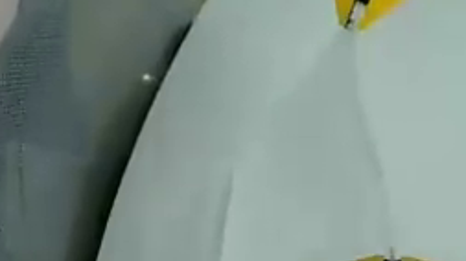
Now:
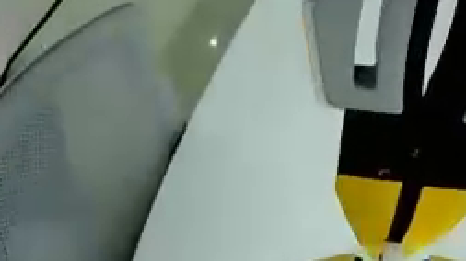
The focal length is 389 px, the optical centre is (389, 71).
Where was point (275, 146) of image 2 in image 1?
[267, 47]
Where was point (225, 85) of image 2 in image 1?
out of view
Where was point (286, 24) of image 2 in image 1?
out of view
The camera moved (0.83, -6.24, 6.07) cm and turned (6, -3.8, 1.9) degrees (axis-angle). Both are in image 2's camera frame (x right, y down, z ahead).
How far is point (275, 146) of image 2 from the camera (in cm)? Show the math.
In image 1: (267, 47)
Lens distortion: too large to triangulate
Depth by eye ≈ 43.3 cm
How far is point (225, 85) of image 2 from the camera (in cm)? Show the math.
In image 1: out of view, so can't triangulate
Depth by eye ≈ 45.1 cm
